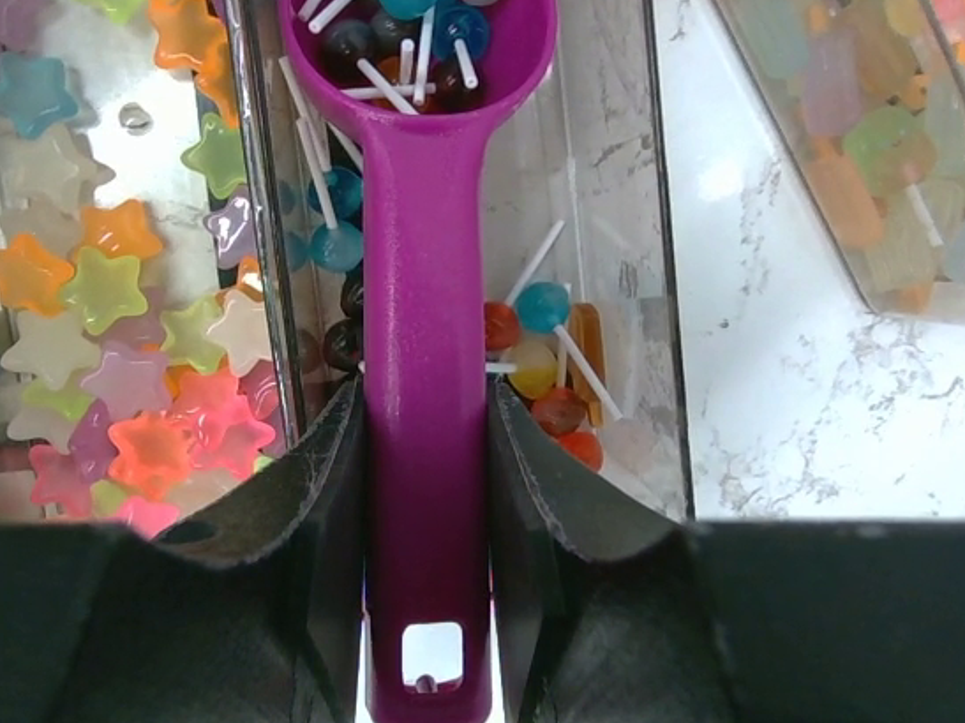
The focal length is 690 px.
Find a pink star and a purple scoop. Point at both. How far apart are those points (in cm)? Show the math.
Pink star: at (59, 482), depth ≈ 19.1 cm
Purple scoop: at (427, 406), depth ≈ 11.7 cm
Offset in the image plane ≈ 10.9 cm
Depth offset = 19.1 - 11.7 = 7.4 cm
Total distance = sqrt(offset in the image plane^2 + depth offset^2) = sqrt(10.9^2 + 7.4^2) = 13.2 cm
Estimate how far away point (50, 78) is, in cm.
17.7
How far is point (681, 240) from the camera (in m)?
0.206
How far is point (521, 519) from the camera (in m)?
0.080
